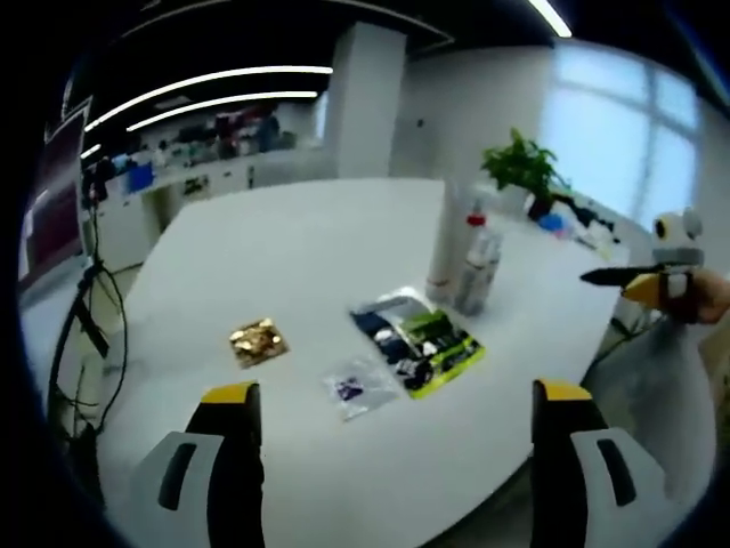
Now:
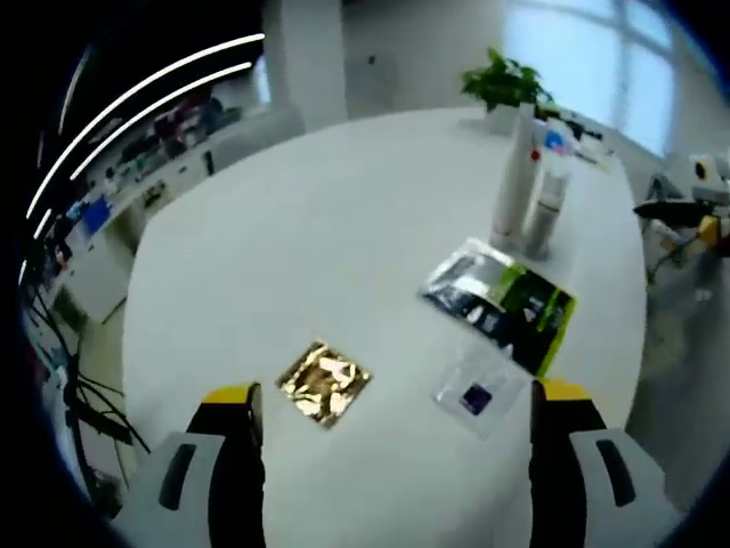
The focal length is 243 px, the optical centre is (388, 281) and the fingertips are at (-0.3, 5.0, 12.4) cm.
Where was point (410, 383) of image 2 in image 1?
[311, 363]
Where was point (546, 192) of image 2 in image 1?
[474, 251]
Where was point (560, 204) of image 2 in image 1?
[490, 265]
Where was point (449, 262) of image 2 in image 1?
[387, 296]
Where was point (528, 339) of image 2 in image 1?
[419, 366]
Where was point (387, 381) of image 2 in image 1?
[297, 356]
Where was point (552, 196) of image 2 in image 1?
[478, 255]
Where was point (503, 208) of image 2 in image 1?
[433, 261]
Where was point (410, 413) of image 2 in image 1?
[301, 381]
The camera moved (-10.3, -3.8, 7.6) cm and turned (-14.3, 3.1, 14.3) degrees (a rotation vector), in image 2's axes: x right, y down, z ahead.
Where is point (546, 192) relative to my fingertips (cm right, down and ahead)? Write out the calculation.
Same point in image 1: (474, 251)
Lens distortion: too large to triangulate
Depth by eye ≈ 21.1 cm
Right of the camera ≈ 17.4 cm
Down from the camera ≈ -9.7 cm
From the fingertips = (right, down, depth) - fingertips = (17.4, -9.7, 21.1) - (-0.3, 5.0, 12.4) = (17.7, -14.7, 8.7) cm
Between the fingers? no
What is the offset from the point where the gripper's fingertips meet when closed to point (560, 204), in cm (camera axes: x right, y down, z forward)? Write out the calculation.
Same point in image 1: (490, 265)
Lens distortion: too large to triangulate
Depth by eye ≈ 21.1 cm
Right of the camera ≈ 19.3 cm
Down from the camera ≈ -8.5 cm
From the fingertips = (right, down, depth) - fingertips = (19.3, -8.5, 21.1) - (-0.3, 5.0, 12.4) = (19.6, -13.5, 8.7) cm
Between the fingers? no
